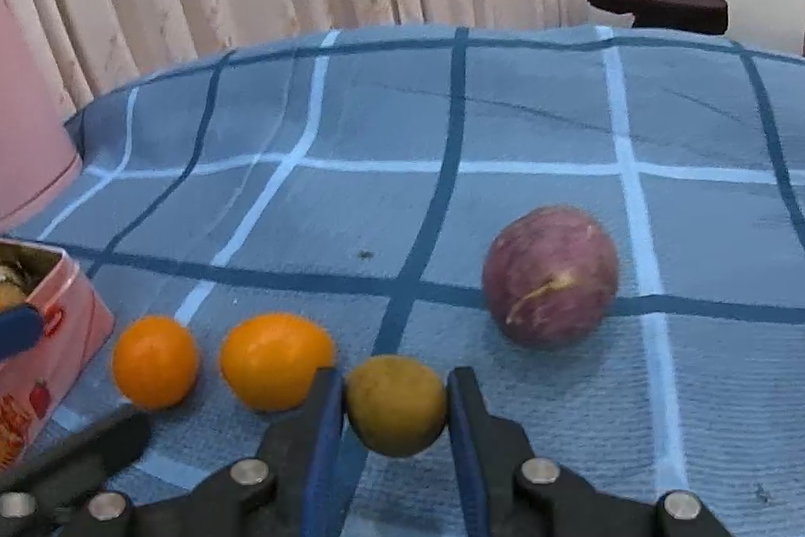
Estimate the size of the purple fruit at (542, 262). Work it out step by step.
Actual size: about 4.5 cm
Opposite edges: (518, 219), (584, 335)
Apparent size = sqrt((584 - 518)^2 + (335 - 219)^2) = 133 px
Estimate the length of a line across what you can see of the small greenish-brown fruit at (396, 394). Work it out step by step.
Actual size: about 2.6 cm
Opposite edges: (396, 355), (396, 457)
Apparent size = 457 - 355 = 102 px
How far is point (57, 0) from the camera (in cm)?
72.9
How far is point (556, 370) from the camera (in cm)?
16.1
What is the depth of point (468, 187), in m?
0.260
